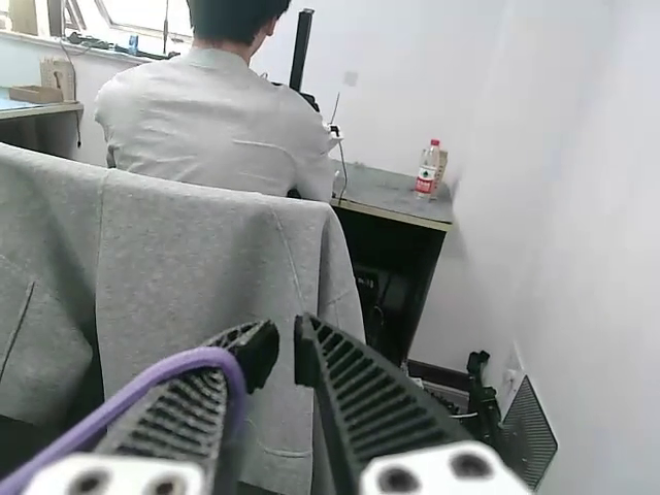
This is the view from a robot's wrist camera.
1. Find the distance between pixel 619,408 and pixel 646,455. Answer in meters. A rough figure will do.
0.1 m
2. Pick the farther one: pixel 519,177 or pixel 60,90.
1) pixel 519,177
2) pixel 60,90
2
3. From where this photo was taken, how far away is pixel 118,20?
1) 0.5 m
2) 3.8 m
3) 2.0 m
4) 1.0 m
3
